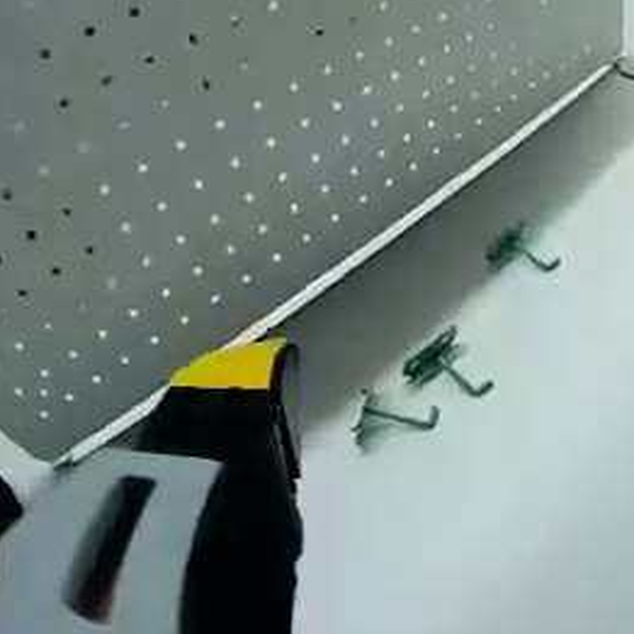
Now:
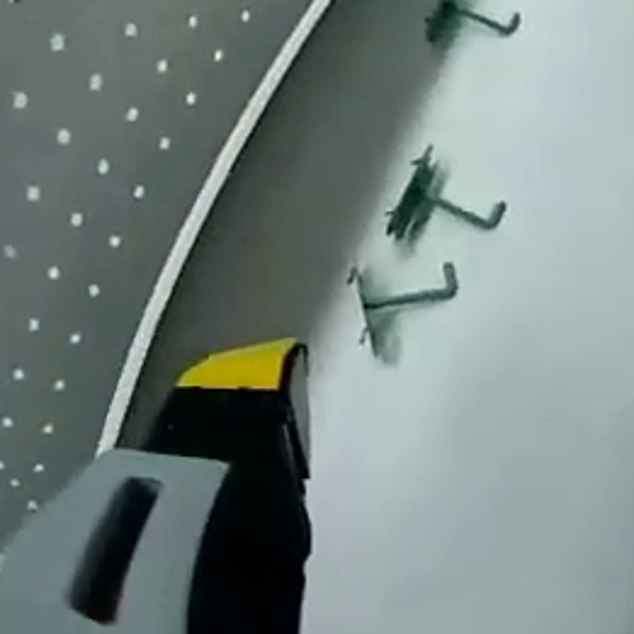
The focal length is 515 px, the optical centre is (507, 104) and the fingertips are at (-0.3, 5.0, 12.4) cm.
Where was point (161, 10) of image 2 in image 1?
[274, 193]
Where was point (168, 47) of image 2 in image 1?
[272, 218]
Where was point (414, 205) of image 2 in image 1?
[429, 363]
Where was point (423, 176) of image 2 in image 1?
[444, 346]
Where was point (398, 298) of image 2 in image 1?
[392, 415]
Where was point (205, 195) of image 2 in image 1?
[260, 324]
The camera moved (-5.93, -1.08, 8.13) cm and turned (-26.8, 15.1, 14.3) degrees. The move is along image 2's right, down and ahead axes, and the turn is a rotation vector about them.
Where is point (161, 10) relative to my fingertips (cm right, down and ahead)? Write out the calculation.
In image 1: (274, 193)
Lens distortion: too large to triangulate
Depth by eye ≈ 18.0 cm
Right of the camera ≈ -14.7 cm
Down from the camera ≈ -4.0 cm
From the fingertips = (right, down, depth) − fingertips = (-14.7, -4.0, 18.0) − (-0.3, 5.0, 12.4) = (-14.4, -9.0, 5.6) cm
Between the fingers? no
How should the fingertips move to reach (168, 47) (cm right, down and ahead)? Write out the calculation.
In image 1: (272, 218)
Lens distortion: too large to triangulate
Depth by eye ≈ 18.9 cm
Right of the camera ≈ -14.8 cm
Down from the camera ≈ -2.5 cm
From the fingertips = (right, down, depth) − fingertips = (-14.8, -2.5, 18.9) − (-0.3, 5.0, 12.4) = (-14.5, -7.5, 6.5) cm
Between the fingers? no
